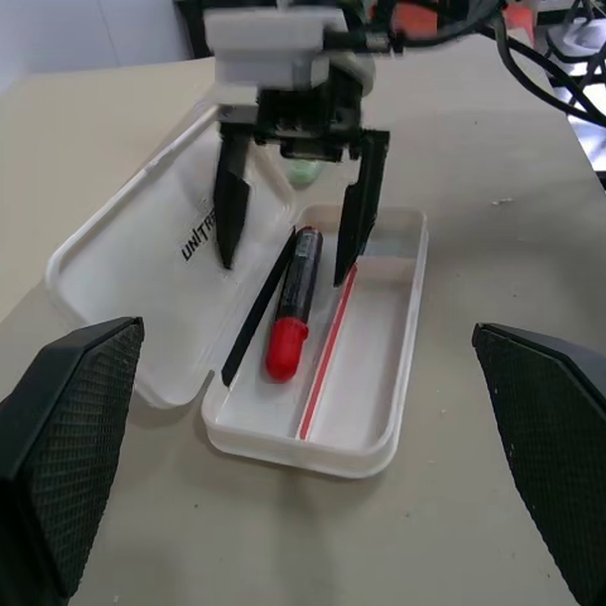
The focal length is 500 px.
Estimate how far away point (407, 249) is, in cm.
30.7
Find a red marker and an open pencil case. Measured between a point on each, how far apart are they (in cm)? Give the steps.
Red marker: pixel (291, 304), depth ≈ 26.5 cm
Open pencil case: pixel (376, 418), depth ≈ 22.2 cm
Gap across the image ≈ 6.3 cm
Depth gap = 26.5 - 22.2 = 4.3 cm
Total distance = √(gap across the image² + depth gap²) = √(6.3² + 4.3²) = 7.6 cm
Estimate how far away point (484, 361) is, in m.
0.100
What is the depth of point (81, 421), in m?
0.072
